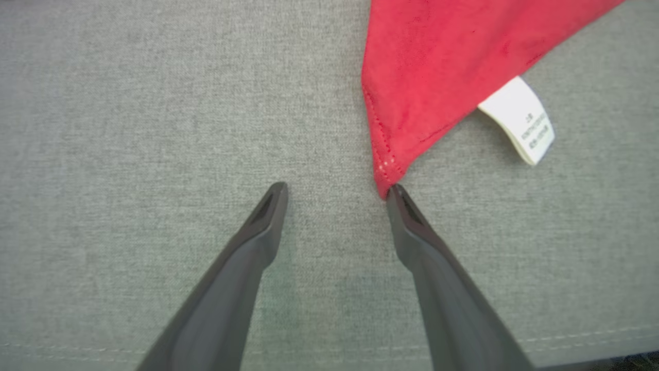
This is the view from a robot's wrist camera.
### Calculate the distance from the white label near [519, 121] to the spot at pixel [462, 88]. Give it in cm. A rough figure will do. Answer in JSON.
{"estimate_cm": 3}

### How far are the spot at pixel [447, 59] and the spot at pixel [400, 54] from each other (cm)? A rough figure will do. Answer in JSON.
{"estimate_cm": 2}

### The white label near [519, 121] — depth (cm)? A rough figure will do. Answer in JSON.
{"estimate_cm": 10}

